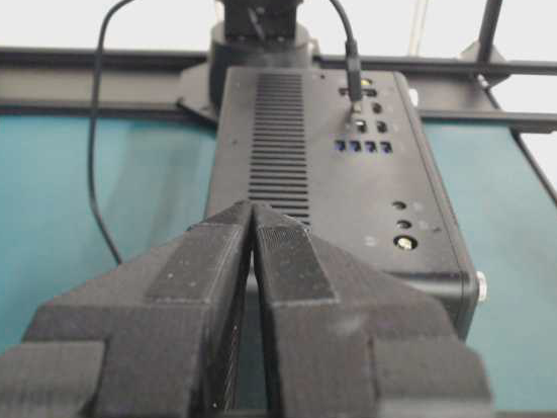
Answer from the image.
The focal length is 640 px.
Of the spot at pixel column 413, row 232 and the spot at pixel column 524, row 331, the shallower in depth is the spot at pixel column 413, row 232.
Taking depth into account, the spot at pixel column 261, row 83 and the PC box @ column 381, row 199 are 13.7 centimeters apart.
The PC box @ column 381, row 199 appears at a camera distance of 30.8 centimeters.
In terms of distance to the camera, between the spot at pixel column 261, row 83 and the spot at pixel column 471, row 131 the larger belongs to the spot at pixel column 471, row 131.
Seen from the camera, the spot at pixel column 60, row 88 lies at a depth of 80.7 centimeters.
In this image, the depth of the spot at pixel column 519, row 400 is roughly 45.5 centimeters.
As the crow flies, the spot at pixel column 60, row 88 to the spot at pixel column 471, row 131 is 51.3 centimeters.
